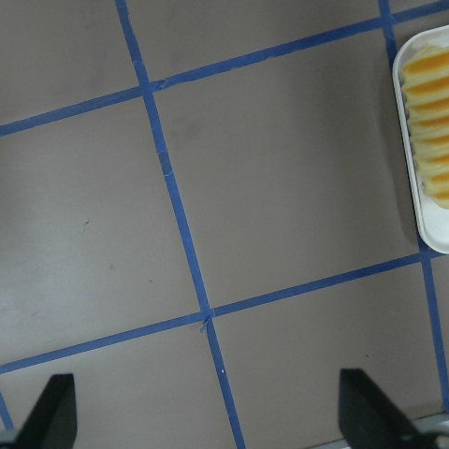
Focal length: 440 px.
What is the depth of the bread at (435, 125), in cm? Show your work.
Physical size ≈ 14.5 cm
Endpoints: (435, 46), (435, 202)
Size in the image = 202 - 46 = 156 px
Distance = focal length · physical size / size in the image = 440 · 14.5 / 156 = 40.9 cm
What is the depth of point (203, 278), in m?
0.455
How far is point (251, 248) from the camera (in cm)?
45.0
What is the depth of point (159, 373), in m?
0.474
